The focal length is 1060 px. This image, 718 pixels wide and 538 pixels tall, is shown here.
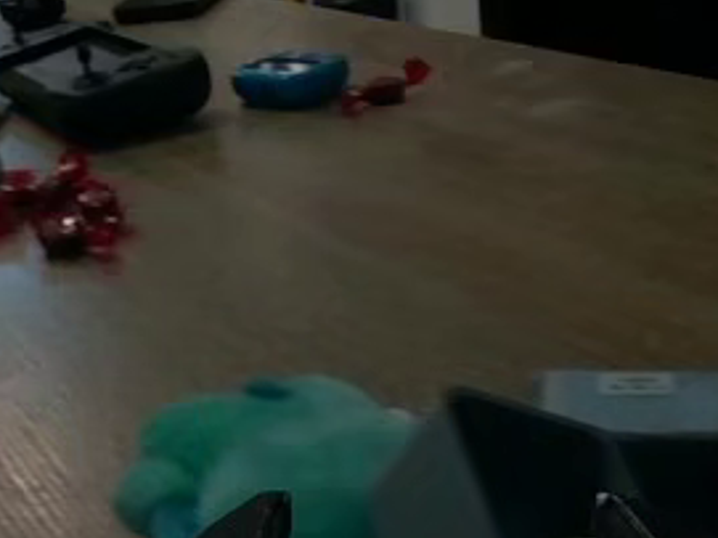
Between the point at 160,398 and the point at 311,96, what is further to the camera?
the point at 311,96

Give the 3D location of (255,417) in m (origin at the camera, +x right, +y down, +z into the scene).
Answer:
(-0.024, 0.035, 0.248)

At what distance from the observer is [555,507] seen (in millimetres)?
222

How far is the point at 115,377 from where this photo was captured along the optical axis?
37.0cm

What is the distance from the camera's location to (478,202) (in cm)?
47.9

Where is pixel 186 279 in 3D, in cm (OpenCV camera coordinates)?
(-7.1, 0.5, 44.1)

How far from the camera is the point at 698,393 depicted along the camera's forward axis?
0.311 m

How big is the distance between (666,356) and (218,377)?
0.149 metres

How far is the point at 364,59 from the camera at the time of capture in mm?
760

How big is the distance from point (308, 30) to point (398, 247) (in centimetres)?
45.7

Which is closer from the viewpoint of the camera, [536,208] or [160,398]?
[160,398]

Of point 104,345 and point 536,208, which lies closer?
point 104,345

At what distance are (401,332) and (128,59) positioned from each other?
0.356 meters

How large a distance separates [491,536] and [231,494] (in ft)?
0.231

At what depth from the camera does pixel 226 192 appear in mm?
536

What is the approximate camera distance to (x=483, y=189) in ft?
1.626

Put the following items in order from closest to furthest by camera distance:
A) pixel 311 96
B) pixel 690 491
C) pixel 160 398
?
pixel 690 491 → pixel 160 398 → pixel 311 96

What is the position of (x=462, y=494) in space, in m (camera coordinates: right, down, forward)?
(0.018, 0.040, 0.182)

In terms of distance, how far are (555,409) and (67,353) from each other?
0.186m

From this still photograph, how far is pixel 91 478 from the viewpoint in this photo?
0.313 m

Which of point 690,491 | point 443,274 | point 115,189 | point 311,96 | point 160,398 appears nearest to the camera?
point 690,491

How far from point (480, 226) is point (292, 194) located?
0.107 meters

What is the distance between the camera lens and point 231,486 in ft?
0.737
